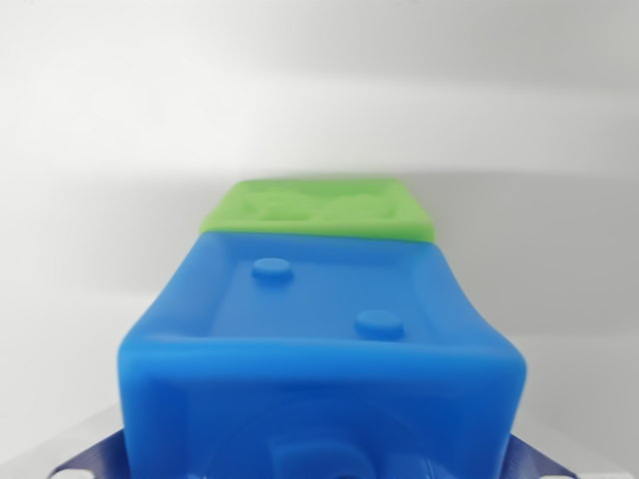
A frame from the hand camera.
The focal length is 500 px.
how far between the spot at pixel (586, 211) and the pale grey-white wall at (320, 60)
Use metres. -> 0.099 metres
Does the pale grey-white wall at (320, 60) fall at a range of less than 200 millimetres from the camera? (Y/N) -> Y
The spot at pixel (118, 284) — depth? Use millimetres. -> 175 millimetres
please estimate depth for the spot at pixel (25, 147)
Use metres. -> 0.161 metres
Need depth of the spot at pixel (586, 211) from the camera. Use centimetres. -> 16.7 centimetres
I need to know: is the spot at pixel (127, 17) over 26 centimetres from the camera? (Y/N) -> N
